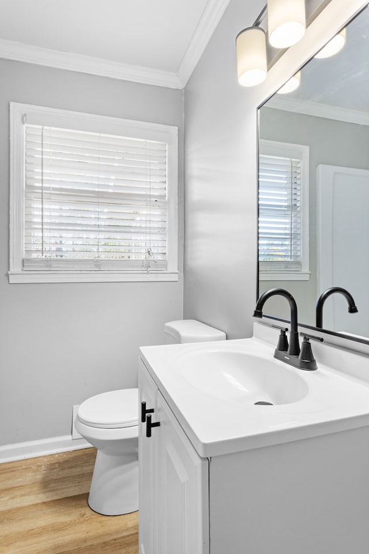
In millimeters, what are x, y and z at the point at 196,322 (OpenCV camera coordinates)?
(75, 275, 2002)

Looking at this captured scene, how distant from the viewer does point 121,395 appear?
5.92 feet

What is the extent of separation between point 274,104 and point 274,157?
194 mm

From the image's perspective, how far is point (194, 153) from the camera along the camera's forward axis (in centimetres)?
215

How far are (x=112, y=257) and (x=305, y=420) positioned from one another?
1.79 m

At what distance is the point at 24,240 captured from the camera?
6.71 ft

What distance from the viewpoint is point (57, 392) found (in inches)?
82.8

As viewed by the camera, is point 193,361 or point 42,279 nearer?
point 193,361

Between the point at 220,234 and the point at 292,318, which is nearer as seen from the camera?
the point at 292,318

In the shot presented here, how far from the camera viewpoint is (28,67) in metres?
2.04

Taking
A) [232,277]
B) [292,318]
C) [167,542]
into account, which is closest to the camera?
[167,542]

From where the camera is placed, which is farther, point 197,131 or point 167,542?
point 197,131

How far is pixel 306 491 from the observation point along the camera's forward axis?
625 mm

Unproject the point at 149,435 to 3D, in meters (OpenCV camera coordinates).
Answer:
(-0.10, 0.45, 0.93)

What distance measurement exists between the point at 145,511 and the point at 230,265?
1063 mm

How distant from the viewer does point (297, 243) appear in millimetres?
1141

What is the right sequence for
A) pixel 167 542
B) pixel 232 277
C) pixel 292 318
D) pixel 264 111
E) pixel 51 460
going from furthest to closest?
pixel 51 460 → pixel 232 277 → pixel 264 111 → pixel 292 318 → pixel 167 542

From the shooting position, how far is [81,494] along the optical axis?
1689 mm

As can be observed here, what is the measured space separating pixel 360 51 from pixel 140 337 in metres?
1.90

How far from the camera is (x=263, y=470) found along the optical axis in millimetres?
596

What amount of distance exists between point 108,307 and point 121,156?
1030mm

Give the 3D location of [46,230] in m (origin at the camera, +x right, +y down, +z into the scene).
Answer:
(-0.87, -0.29, 2.09)

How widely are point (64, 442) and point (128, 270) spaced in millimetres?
1168
